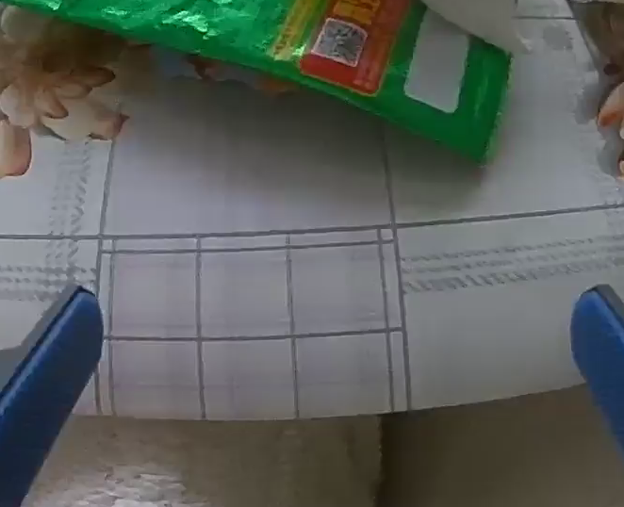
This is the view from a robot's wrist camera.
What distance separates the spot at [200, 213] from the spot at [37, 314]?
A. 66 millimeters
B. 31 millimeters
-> A
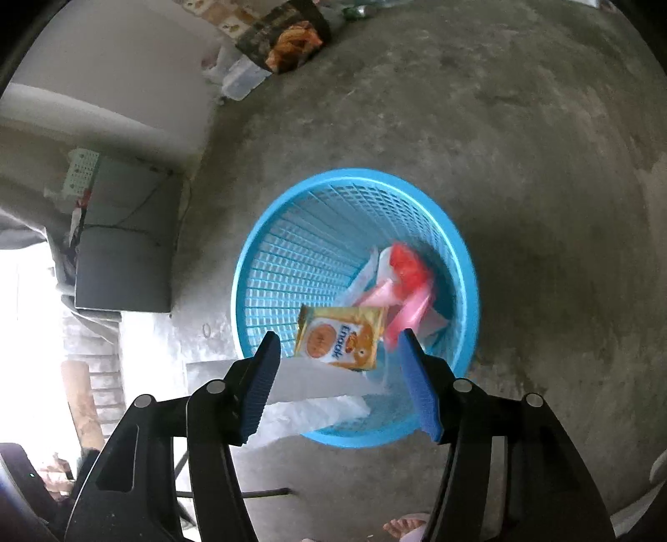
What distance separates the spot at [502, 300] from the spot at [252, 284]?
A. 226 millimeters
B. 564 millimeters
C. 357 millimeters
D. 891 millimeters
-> C
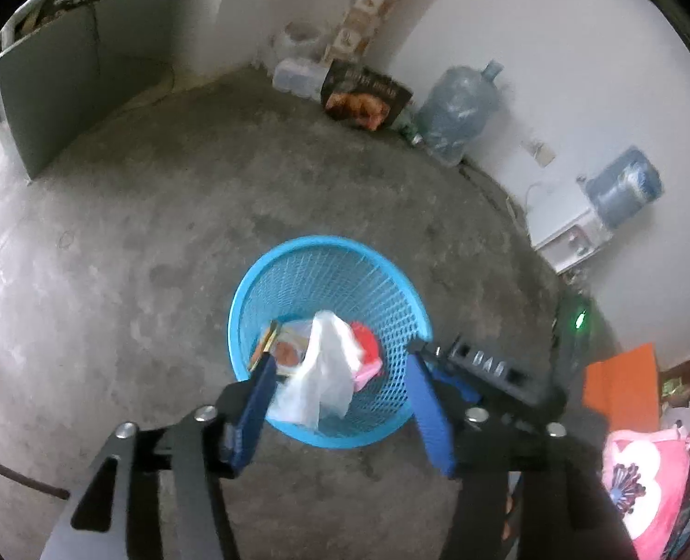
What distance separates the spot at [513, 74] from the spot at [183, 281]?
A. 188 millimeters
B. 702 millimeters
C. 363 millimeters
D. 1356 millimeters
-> D
